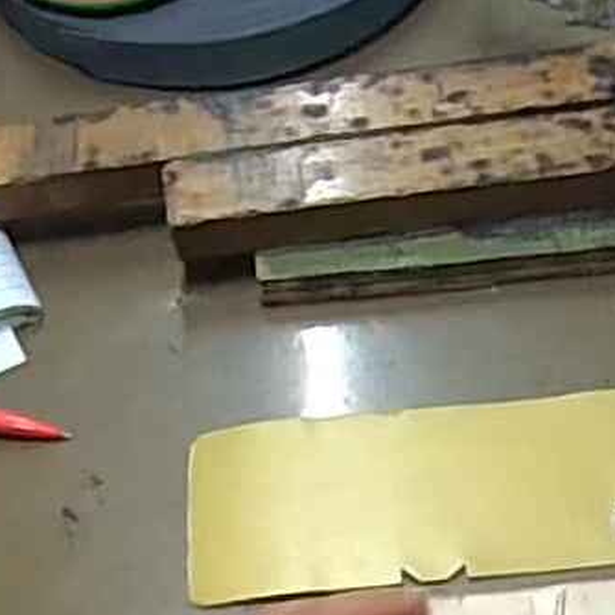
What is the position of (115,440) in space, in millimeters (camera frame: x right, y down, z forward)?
(-79, 56, 434)

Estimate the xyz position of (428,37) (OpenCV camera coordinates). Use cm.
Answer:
(6.5, -14.1, 57.8)

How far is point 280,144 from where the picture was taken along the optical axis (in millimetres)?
477

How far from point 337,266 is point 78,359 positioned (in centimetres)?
11.9

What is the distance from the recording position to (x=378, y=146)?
46.4 cm

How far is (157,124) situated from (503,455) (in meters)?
0.212

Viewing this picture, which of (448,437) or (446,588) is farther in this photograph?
(448,437)

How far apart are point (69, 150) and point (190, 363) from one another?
11.1 cm

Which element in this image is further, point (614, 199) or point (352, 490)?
point (614, 199)

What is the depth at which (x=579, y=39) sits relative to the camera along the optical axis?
0.495m

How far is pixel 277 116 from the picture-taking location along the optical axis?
1.588 ft

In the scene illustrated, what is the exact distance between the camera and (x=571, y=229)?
458mm

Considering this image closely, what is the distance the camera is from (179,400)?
0.442m

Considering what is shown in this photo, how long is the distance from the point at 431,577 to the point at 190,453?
11.2 centimetres

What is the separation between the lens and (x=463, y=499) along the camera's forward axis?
0.399 metres

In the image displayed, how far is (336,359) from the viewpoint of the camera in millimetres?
445

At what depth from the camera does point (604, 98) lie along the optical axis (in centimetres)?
47.1

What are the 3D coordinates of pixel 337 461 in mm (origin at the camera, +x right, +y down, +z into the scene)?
(12, 62, 415)

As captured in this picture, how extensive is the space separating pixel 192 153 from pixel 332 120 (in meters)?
0.063

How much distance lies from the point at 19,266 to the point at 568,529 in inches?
10.57
